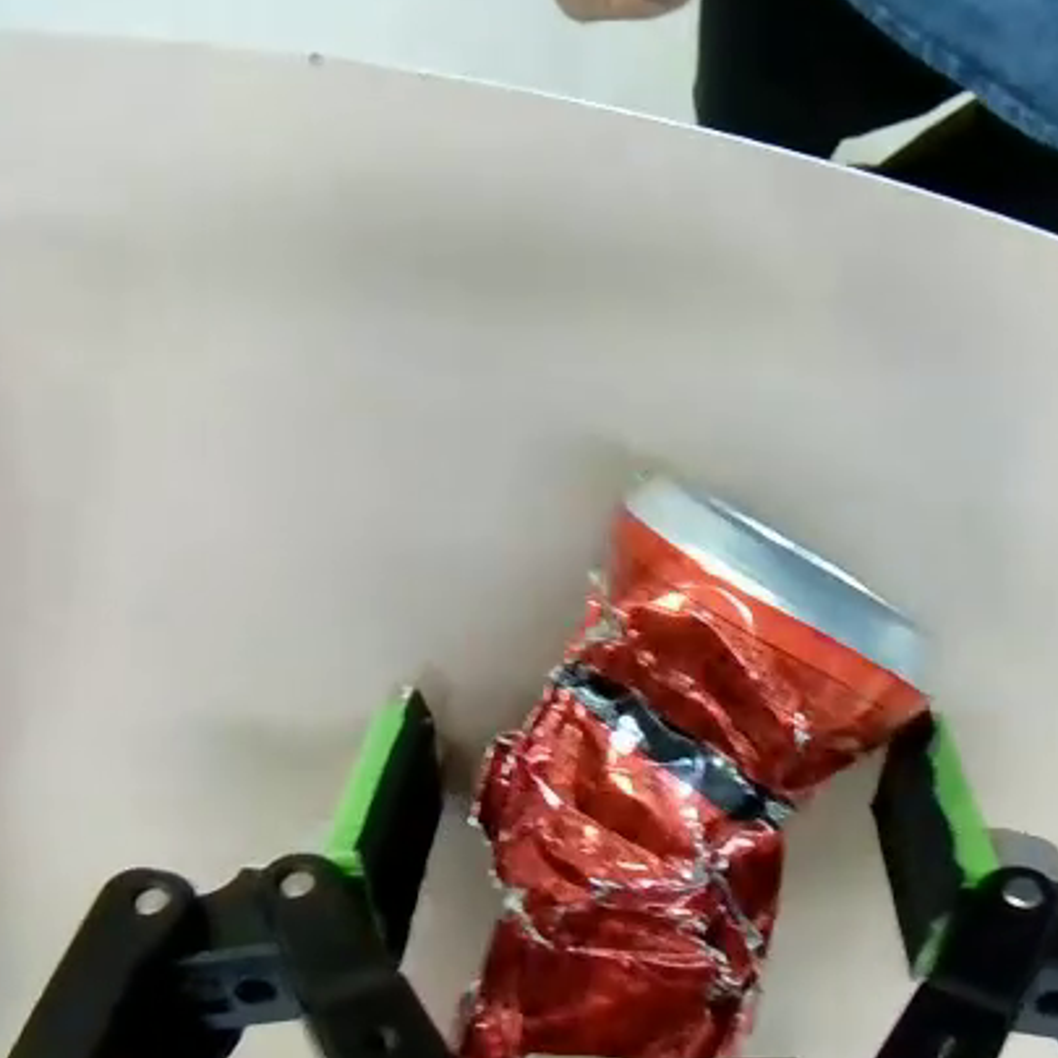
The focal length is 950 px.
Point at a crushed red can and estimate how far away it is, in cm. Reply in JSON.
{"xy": [677, 845], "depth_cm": 12.1}
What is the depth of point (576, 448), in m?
0.154
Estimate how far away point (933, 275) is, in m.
0.153
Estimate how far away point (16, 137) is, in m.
0.147
